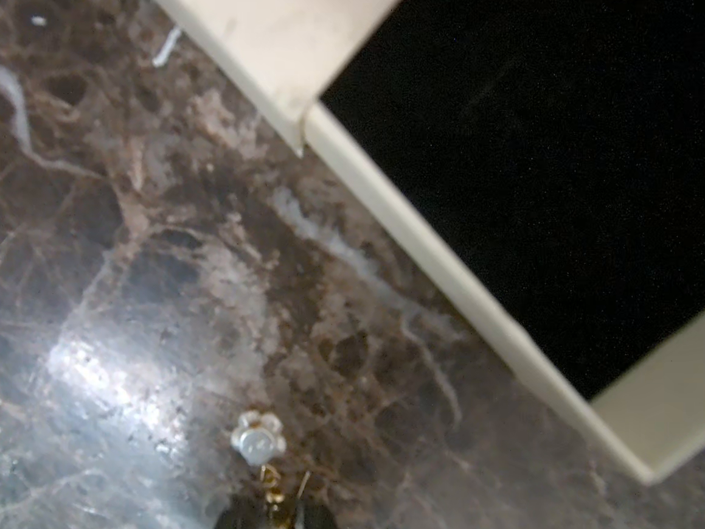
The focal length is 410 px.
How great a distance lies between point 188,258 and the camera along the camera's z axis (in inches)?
3.12

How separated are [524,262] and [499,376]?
0.110ft

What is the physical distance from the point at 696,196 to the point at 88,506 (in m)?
0.13

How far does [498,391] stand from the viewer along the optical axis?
9.3 centimetres

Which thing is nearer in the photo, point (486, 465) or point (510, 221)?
point (510, 221)

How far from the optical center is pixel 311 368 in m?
0.09

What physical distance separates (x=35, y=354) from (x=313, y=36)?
0.08 metres

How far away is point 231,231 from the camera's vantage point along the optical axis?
80 millimetres

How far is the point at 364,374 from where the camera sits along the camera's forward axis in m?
0.09

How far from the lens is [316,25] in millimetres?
43

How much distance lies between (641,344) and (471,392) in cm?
3.1

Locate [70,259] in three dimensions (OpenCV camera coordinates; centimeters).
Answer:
(-5.9, -0.1, 7.6)

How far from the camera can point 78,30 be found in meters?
0.07

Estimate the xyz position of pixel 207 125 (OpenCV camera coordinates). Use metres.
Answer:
(-0.028, -0.025, 0.076)

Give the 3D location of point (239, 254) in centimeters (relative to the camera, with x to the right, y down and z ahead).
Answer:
(-2.3, -0.2, 8.1)

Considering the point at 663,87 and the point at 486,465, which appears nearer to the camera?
the point at 663,87

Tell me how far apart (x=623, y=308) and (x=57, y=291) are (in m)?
0.10

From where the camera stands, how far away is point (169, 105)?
0.245 feet

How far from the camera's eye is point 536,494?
3.89 inches
